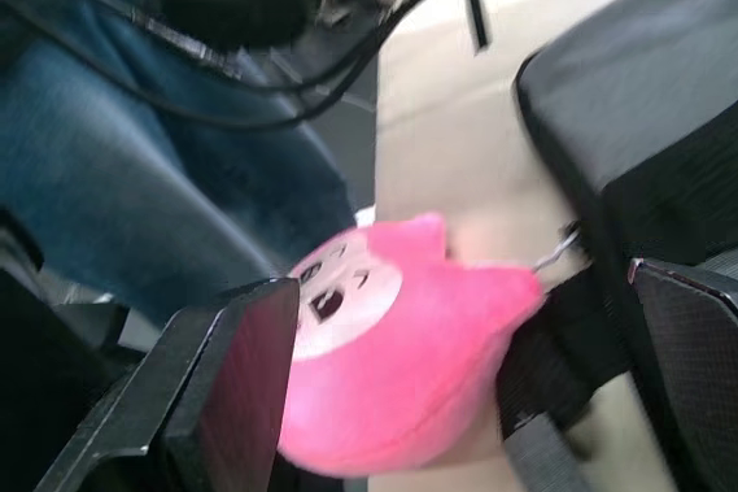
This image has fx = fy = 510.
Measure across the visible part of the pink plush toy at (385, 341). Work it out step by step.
Physical size ≈ 10.1 cm
Edges: (313, 470), (445, 236)
Size in pixels = √((445 - 313)² + (470 - 236)²) = 269 px
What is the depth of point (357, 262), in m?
0.181
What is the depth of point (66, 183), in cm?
43.8
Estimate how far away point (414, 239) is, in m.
0.196
